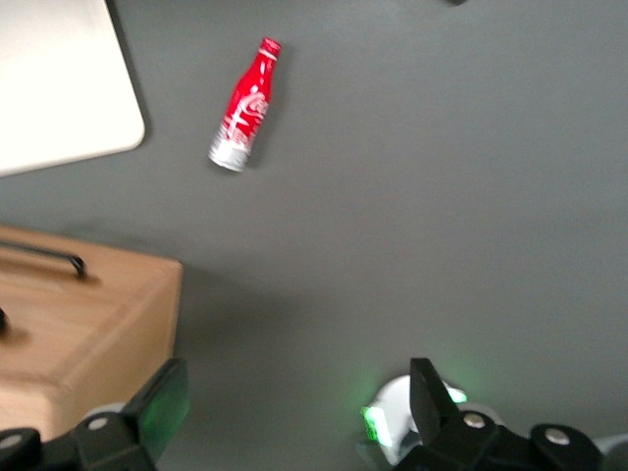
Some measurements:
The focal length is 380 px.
Operator: If I'm looking through this camera, how far away is the coke bottle located at (244, 107) in millimetres?
Robot: 524
Operator: Please tell me whether pixel (515, 222) or the tray located at (60, 88) is farther from the camera.
Robot: pixel (515, 222)
Operator: Between pixel (593, 101) and pixel (593, 378), which is further from where the shot was taken?
Robot: pixel (593, 378)
Operator: dist the tray located at (60, 88) to pixel (600, 303) in millimetres?
Robot: 972
Operator: Is the distance from the camera to pixel (317, 108) greater than the distance to pixel (299, 316)?
Robot: No
Operator: Straight-line distance, pixel (317, 108) to the coke bottle located at (244, 107) in millimetres?
Robot: 113
